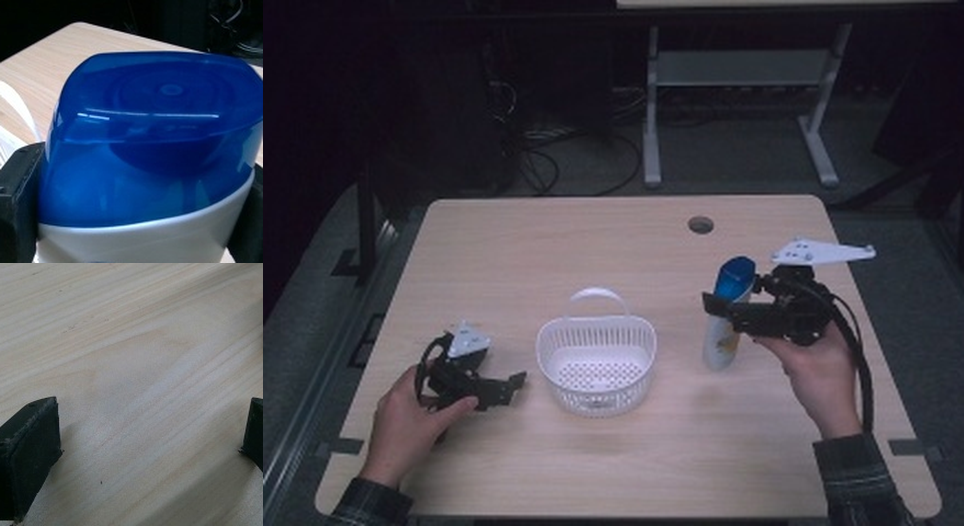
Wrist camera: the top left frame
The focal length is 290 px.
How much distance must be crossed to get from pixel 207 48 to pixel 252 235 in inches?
62.69

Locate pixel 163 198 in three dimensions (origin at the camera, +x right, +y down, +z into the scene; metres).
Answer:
(0.007, 0.015, 0.065)

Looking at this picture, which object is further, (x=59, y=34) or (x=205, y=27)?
(x=205, y=27)

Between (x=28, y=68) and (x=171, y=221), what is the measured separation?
0.543 m

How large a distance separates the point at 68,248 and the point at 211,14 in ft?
5.277

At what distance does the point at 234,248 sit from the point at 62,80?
460mm

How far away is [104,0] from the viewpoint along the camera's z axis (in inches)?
58.79

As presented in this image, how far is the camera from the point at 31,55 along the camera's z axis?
586 millimetres

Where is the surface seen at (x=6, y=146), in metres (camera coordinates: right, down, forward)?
(-0.127, 0.015, 0.279)

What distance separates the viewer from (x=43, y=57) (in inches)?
22.46

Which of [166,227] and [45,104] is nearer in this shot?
[166,227]

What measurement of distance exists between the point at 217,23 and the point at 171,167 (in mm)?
1639

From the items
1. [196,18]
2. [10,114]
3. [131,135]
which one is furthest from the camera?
[196,18]

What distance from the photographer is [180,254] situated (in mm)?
74

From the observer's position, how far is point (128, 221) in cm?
6.6

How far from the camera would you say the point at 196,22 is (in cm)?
142.6

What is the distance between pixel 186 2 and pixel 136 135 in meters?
1.488

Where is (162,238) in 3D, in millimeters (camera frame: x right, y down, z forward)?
(7, 25, 69)

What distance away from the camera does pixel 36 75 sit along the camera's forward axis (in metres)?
0.525

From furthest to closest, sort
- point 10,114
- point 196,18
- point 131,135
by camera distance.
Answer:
point 196,18 > point 10,114 > point 131,135

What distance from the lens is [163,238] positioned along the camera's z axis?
6.9 centimetres

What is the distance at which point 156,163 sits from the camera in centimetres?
6.2

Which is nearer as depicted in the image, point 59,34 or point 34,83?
point 34,83
